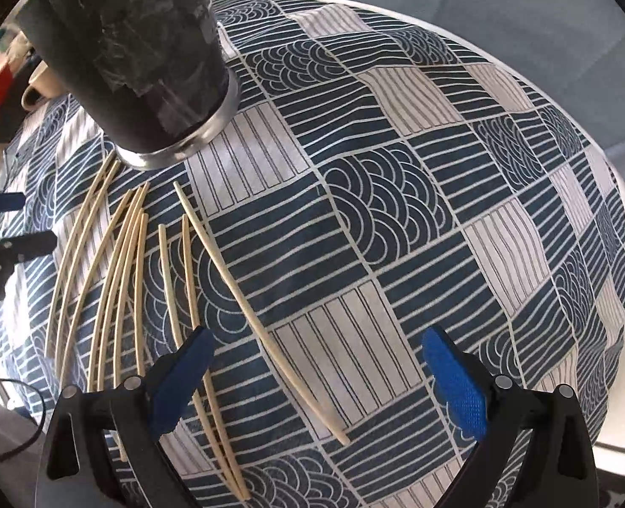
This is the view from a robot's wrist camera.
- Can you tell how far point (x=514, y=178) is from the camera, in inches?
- 6.6 inches or so.
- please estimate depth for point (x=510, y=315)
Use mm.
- Point (x=510, y=315) sits about 143 millimeters away.
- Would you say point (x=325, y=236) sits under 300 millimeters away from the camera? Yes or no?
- Yes
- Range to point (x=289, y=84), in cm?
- Roughly 17.7 centimeters.
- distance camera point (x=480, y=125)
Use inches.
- Depth: 7.0 inches.
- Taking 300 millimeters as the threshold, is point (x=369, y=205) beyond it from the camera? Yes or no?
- No
